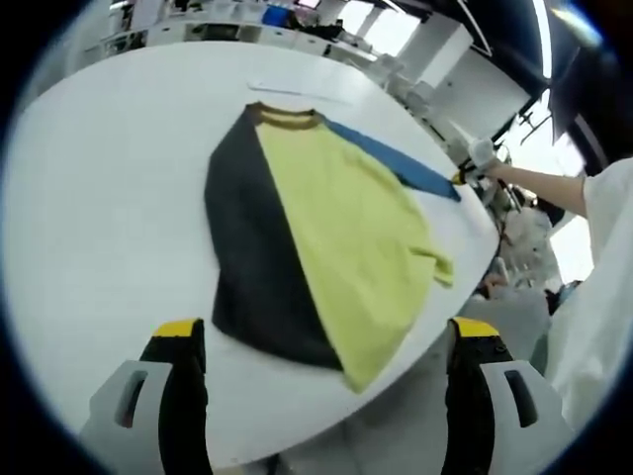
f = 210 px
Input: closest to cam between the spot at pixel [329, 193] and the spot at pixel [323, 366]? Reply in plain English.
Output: Closer: the spot at pixel [323, 366]
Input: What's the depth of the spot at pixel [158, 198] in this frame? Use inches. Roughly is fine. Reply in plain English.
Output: Around 7 in.
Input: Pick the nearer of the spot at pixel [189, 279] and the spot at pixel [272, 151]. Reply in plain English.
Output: Should be the spot at pixel [189, 279].
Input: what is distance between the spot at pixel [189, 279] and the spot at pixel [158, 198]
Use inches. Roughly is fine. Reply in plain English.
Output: Around 4 in.
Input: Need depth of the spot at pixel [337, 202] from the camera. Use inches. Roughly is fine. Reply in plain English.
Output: It's 11 in away.
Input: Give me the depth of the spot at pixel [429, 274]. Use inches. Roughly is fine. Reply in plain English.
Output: It's about 10 in away.
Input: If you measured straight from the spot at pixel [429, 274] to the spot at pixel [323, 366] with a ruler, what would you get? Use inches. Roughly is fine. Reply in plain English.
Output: About 7 in.
